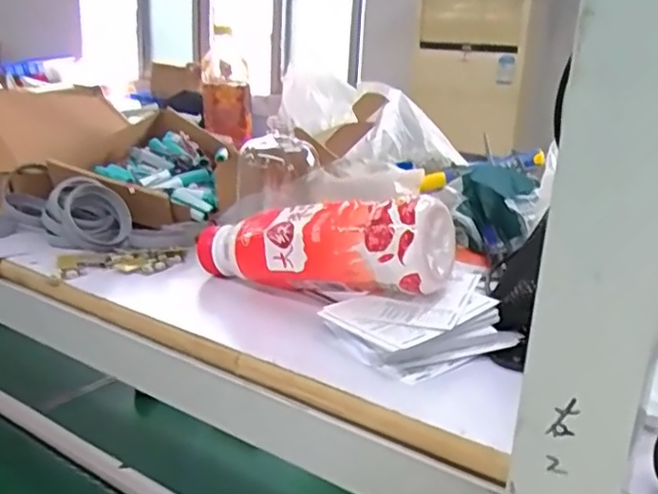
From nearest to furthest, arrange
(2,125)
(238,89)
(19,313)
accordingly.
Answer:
1. (19,313)
2. (2,125)
3. (238,89)

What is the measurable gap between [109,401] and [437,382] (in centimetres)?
109.2

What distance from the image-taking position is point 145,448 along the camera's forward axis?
1.246 metres

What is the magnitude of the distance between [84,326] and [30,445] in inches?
33.60

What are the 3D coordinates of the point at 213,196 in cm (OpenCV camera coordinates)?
(-11.7, -5.1, 64.2)

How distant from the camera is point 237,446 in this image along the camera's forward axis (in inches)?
46.79

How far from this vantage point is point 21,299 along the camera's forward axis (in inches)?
19.89

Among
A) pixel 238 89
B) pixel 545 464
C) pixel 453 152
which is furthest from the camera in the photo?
pixel 238 89

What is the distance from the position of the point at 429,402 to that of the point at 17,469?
3.387ft

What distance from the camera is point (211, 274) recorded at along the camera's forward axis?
517mm

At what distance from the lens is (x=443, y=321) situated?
1.298 ft

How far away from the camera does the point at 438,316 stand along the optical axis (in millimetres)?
403

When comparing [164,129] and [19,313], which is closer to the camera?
[19,313]

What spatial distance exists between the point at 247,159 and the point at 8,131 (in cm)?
34.0

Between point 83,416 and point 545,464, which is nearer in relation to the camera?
point 545,464

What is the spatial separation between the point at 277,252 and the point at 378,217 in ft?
0.268

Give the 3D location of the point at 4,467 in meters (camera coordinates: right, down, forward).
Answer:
(-0.592, 0.403, 1.158)

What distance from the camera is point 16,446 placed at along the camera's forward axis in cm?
117.6

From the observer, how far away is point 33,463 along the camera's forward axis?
1132 mm

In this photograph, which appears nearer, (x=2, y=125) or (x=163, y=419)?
(x=2, y=125)

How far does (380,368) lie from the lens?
1.239 feet

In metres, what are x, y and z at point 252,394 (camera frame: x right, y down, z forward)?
(-0.046, 0.089, 0.382)

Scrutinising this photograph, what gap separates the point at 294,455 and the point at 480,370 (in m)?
0.125
